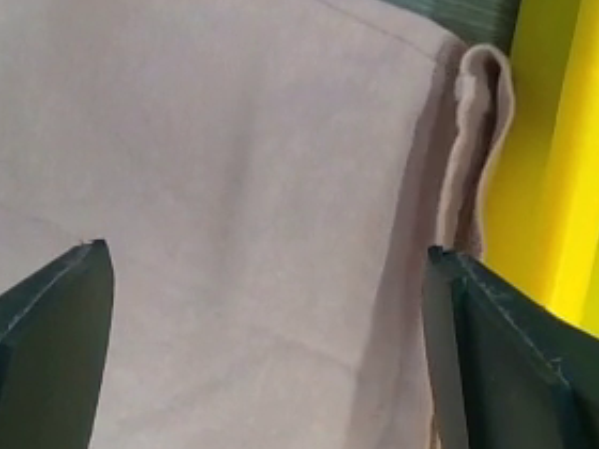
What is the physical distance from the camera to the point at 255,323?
236 mm

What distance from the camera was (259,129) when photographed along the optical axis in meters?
0.231

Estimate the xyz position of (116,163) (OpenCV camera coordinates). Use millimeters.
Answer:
(-48, -16, 219)

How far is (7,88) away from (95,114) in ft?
0.074

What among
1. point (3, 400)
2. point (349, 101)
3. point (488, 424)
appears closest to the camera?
point (3, 400)

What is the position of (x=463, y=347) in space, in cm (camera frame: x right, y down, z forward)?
(2.5, 1.9, 13.1)

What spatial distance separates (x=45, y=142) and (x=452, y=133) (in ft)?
0.385

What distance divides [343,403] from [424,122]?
8.5 cm

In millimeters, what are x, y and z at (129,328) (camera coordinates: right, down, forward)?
(-45, 27, 224)

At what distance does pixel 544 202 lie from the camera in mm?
199

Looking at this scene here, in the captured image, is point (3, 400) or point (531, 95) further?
point (531, 95)

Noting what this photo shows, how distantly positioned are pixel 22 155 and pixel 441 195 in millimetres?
120

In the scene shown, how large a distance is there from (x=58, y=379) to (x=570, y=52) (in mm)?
156

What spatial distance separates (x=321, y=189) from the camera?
239 millimetres

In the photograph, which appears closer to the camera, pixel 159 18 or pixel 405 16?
pixel 159 18

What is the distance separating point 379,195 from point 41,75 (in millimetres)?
100

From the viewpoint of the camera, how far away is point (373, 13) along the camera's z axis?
239 mm

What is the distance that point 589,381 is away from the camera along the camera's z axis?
0.090 metres

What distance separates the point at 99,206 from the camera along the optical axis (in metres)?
0.218

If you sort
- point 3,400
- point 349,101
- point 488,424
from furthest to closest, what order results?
1. point 349,101
2. point 488,424
3. point 3,400

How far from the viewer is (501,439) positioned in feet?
0.358

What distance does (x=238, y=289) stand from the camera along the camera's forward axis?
234 millimetres
